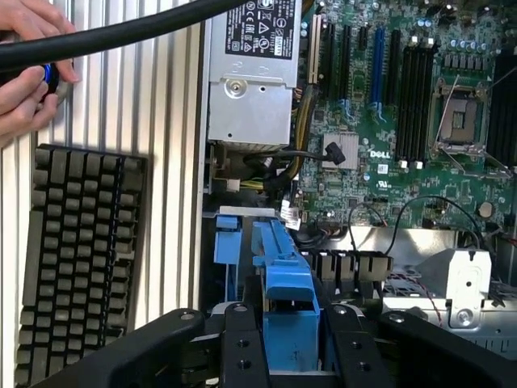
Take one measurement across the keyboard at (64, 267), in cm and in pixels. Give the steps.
Physical size ≈ 12.2 cm
Endpoints: (25, 264), (131, 274)
Size in pixels = √((131 − 25)² + (274 − 264)²) = 106 px
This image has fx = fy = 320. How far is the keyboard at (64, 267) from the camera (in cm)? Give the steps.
Distance = focal length × physical size ÷ size in pixels = 320 × 12.2 ÷ 106 = 36.8 cm
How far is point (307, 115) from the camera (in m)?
0.311
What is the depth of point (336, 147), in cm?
35.0
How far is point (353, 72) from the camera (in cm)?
39.4
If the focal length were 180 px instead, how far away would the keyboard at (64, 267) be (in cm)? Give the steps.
Distance = focal length × physical size ÷ size in pixels = 180 × 12.2 ÷ 106 = 20.7 cm
